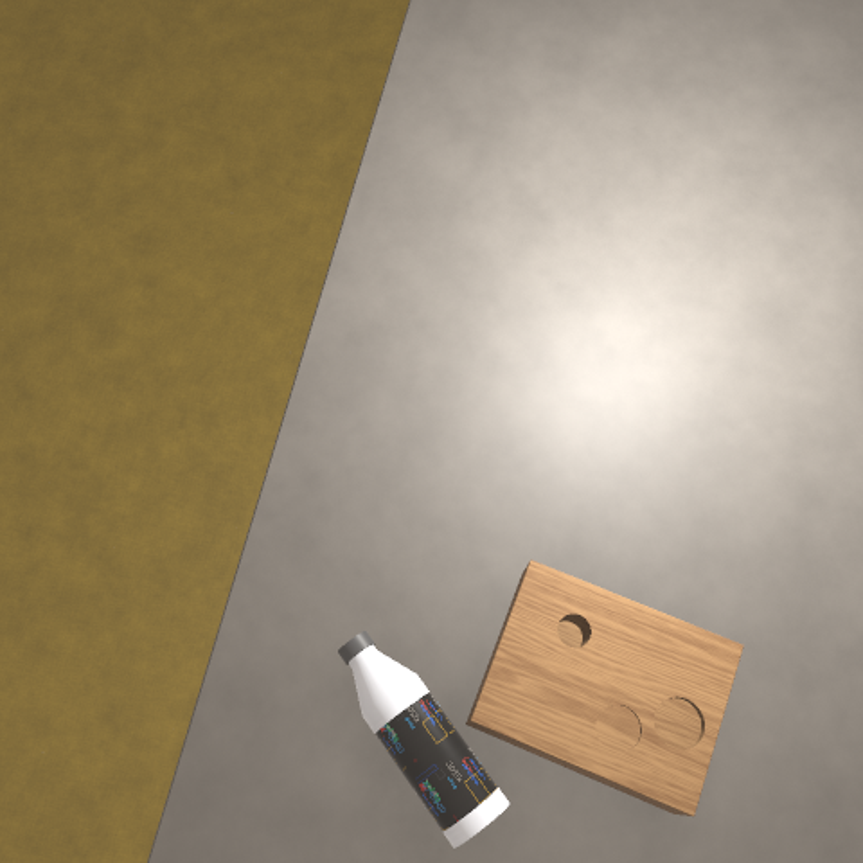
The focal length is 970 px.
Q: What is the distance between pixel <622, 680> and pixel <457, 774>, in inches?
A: 6.0 in
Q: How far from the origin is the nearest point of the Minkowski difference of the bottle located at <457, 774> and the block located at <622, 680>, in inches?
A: 0.4 in
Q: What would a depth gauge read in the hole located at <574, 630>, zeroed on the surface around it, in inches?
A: 1.6 in
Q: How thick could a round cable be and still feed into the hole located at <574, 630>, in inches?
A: 1.1 in
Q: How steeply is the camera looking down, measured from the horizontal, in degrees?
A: 70 degrees
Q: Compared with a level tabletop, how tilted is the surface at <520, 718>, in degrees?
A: 0 degrees
